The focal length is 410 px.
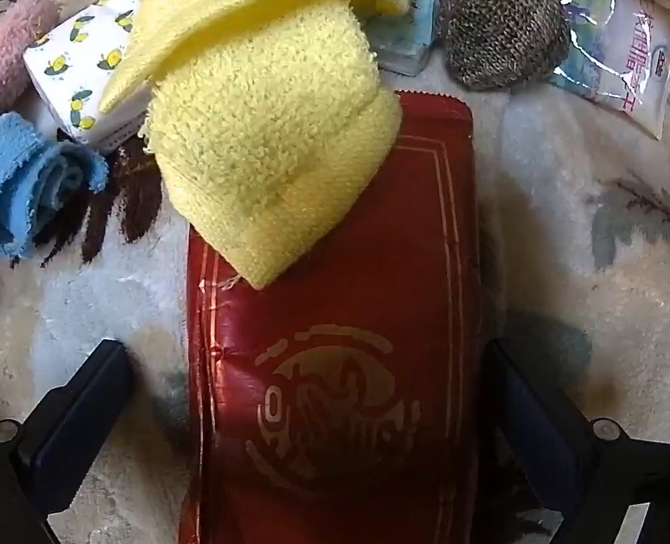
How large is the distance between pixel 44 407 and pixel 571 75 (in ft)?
0.69

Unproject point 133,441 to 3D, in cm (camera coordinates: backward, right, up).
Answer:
(-9.2, -5.2, -4.6)

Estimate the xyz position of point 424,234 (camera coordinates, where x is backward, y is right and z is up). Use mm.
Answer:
(-92, 20, 8)

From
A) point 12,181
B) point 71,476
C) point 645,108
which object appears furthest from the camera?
point 645,108

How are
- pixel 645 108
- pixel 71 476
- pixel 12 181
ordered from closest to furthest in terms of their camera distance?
pixel 71 476 < pixel 12 181 < pixel 645 108

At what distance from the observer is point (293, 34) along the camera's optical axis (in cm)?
7.6

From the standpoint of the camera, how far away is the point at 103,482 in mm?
89

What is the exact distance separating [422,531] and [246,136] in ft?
0.31

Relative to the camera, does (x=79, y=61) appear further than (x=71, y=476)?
Yes

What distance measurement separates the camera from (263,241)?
83mm

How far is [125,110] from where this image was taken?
10.5 cm

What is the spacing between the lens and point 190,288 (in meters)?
0.09

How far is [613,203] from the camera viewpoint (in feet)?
0.42

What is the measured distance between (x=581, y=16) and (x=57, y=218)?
0.720 ft

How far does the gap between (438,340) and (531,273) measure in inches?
2.00

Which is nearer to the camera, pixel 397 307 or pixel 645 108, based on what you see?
pixel 397 307

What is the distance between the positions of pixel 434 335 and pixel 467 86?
0.319ft

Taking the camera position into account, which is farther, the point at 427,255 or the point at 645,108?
the point at 645,108

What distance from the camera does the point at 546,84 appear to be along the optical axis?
5.72 inches

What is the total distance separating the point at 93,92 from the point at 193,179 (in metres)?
0.06

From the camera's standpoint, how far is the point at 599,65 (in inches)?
5.26

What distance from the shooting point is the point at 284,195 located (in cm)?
8.2

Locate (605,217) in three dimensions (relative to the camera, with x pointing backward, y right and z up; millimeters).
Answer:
(-126, 100, 17)
